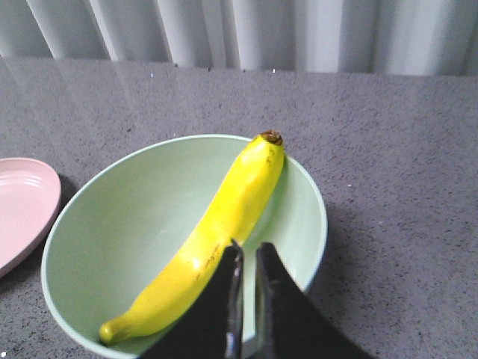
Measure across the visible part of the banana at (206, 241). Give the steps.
True span ≈ 17.1 cm
Opposite edges: (128, 338), (282, 147)
Apparent span = √((282 − 128)² + (338 − 147)²) = 245 px
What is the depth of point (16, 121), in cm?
58.5
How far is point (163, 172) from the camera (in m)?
0.34
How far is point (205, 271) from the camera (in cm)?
28.1
